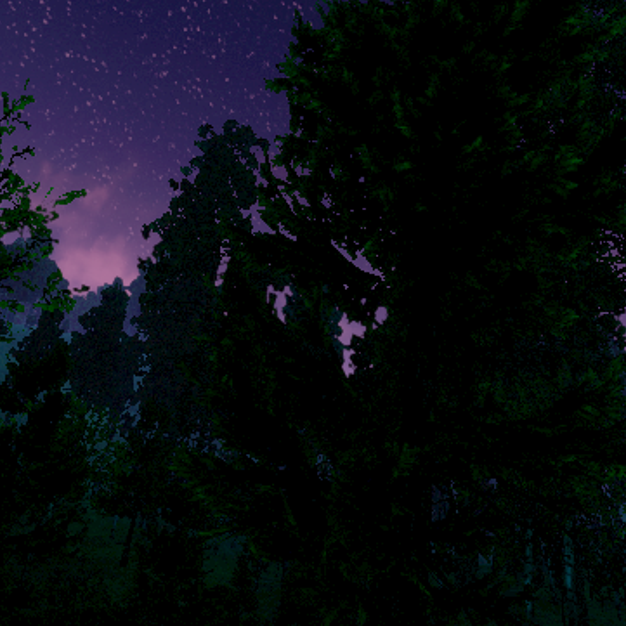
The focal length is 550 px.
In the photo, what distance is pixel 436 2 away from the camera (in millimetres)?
8194

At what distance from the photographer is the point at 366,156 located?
7786 millimetres

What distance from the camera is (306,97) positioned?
976cm

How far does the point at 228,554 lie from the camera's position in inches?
2543

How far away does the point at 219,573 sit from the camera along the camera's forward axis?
4883cm

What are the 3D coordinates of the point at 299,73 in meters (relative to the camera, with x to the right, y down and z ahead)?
(-0.21, -3.67, 8.06)

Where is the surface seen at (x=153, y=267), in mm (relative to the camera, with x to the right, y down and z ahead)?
(-22014, -6391, 74505)

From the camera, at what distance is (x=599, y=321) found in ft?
176

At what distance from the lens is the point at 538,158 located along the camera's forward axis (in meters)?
7.14

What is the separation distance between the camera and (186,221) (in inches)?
2708

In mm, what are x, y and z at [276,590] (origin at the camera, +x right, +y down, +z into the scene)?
(-2935, 20058, 44470)

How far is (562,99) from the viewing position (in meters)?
40.0
